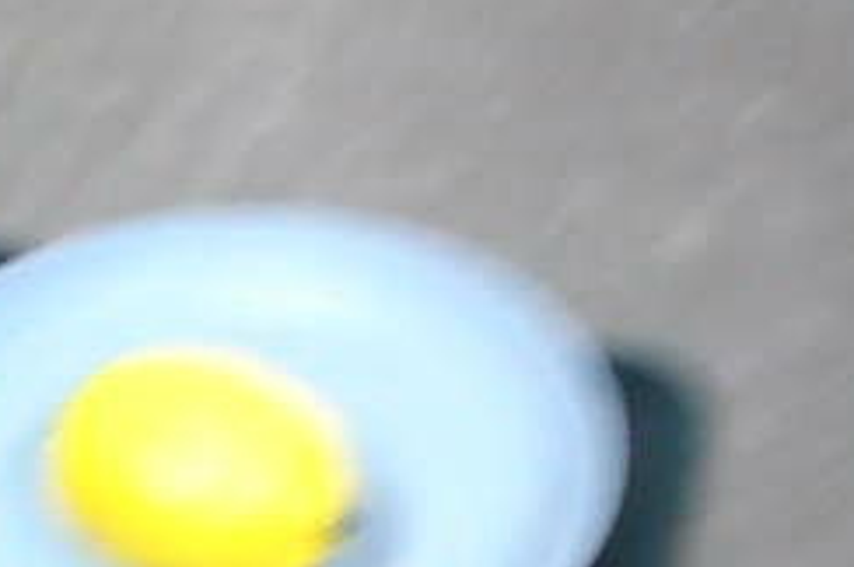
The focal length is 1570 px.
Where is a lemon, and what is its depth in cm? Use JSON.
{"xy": [201, 477], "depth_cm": 35.0}
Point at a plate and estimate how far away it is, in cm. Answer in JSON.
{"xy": [495, 379], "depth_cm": 42.2}
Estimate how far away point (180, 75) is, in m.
0.61
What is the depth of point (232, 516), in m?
0.35
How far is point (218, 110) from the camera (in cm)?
58.3
